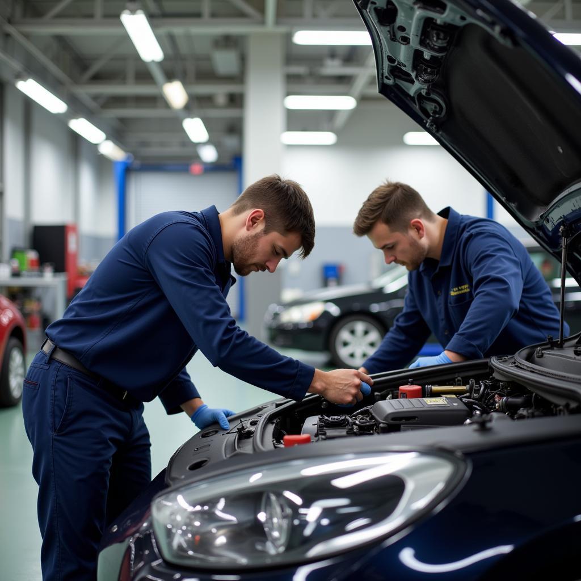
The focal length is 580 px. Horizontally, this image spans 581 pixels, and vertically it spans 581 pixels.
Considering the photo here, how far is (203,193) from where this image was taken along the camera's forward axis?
49.9 ft

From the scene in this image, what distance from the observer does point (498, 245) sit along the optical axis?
215 centimetres

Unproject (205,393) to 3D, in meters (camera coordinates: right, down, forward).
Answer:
(-0.76, 0.92, 5.17)

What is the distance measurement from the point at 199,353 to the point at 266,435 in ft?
23.4

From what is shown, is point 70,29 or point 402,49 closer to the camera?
point 402,49

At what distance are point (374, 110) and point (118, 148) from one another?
590cm

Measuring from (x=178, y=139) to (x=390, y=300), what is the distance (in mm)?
10452

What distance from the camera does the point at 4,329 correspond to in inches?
172

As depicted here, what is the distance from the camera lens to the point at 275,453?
1010 mm

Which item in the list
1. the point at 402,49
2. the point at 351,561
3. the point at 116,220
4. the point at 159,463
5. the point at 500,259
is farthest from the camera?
the point at 116,220

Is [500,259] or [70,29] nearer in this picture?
[500,259]

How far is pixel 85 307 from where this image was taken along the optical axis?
5.13ft

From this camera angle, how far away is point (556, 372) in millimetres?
1264

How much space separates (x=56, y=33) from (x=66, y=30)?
87cm

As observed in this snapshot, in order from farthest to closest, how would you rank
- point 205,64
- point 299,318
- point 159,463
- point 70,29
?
1. point 205,64
2. point 70,29
3. point 299,318
4. point 159,463

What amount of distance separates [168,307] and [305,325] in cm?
459

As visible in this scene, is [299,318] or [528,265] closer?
[528,265]

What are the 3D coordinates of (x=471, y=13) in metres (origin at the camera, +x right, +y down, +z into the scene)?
(0.32, -0.48, 1.02)

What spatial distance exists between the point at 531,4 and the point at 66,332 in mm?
9723

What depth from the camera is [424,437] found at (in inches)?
37.7

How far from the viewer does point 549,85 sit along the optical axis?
1.16 meters

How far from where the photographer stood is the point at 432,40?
4.31ft

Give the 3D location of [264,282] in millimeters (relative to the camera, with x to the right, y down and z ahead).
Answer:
(-363, -106, 8008)
